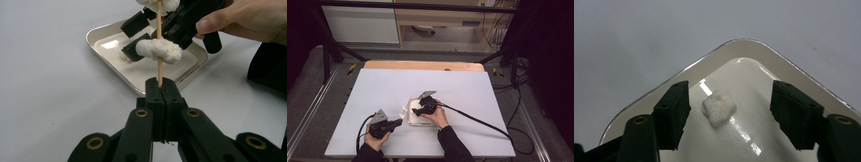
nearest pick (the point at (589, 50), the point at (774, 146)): The point at (774, 146)
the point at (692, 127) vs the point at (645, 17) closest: The point at (692, 127)
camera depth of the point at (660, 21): 7.2 inches
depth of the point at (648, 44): 6.5 inches
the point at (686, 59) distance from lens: 5.9 inches
